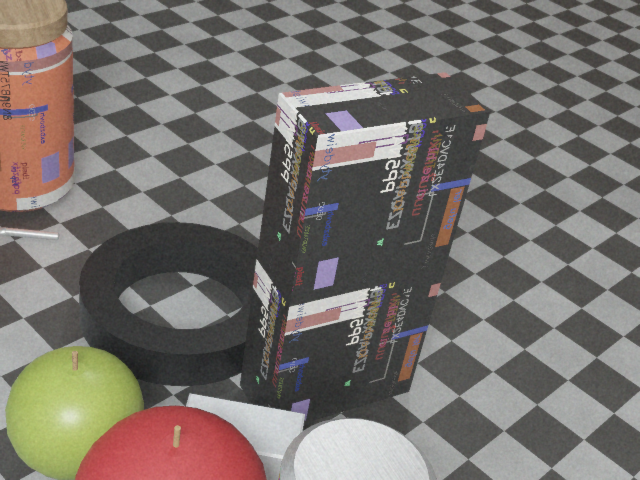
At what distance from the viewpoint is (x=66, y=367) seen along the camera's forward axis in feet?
1.416

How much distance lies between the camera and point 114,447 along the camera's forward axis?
38.4 centimetres

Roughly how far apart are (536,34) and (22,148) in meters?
0.565

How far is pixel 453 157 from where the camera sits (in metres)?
0.430

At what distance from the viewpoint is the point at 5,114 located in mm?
558

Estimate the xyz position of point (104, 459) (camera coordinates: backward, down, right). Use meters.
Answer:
(-0.381, 0.088, -0.086)

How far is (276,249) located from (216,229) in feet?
0.495

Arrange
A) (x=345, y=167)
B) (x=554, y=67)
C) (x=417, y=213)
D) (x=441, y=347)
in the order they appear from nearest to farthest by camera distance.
(x=345, y=167) < (x=417, y=213) < (x=441, y=347) < (x=554, y=67)

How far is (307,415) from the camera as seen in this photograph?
0.499 m

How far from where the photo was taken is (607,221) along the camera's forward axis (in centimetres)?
69.9

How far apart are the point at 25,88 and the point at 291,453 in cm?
32.6

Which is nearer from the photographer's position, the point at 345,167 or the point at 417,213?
the point at 345,167

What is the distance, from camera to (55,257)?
57.9 cm

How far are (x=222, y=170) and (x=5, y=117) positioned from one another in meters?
0.168

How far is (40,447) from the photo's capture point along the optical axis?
0.421 metres

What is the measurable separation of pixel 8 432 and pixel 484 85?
549 mm

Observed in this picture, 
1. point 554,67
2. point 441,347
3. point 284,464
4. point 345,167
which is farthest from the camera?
point 554,67

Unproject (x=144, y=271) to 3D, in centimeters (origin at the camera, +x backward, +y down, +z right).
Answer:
(-57.2, 1.9, -10.5)

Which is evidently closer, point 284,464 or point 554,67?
point 284,464

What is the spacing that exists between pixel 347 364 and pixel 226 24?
0.469 m

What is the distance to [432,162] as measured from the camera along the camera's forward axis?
0.425 m

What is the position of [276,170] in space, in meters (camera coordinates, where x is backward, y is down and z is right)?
(-0.425, -0.031, -0.019)

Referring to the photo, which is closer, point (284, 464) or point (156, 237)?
point (284, 464)
